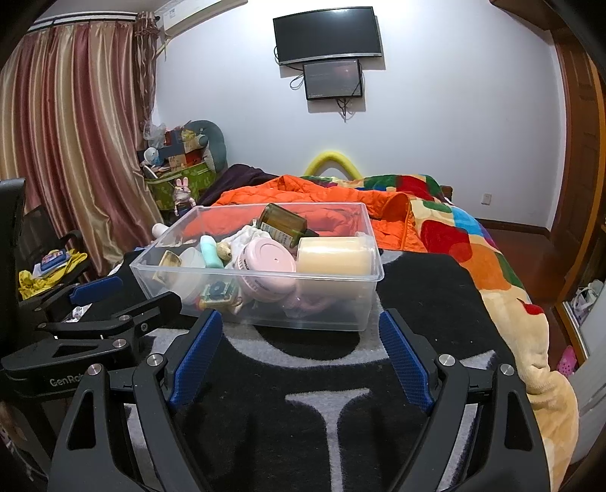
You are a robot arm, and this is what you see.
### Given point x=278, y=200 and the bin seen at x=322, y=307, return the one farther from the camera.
point x=278, y=200

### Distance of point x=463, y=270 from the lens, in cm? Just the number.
27.1

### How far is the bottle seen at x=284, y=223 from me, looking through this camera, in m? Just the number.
0.278

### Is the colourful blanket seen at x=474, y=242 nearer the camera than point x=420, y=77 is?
Yes

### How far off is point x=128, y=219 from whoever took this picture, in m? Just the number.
1.494

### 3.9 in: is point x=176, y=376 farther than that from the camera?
No

